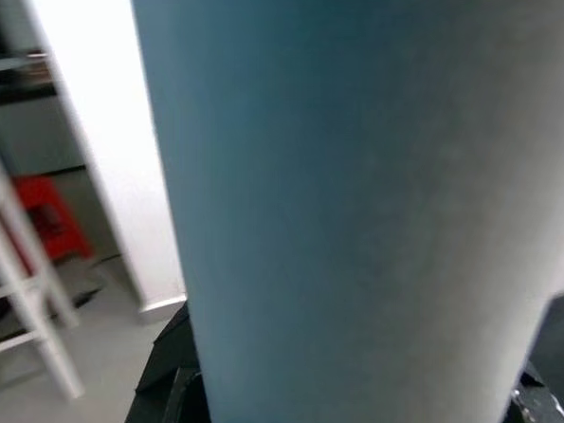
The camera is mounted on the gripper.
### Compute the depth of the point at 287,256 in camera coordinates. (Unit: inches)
1.8 inches or so.

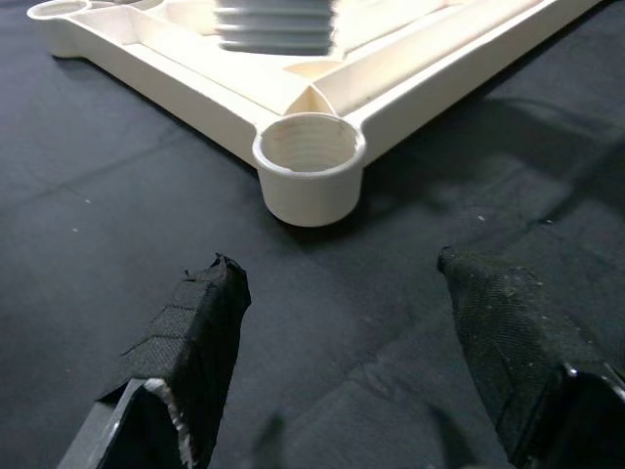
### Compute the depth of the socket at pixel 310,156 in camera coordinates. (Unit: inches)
8.7 inches or so.

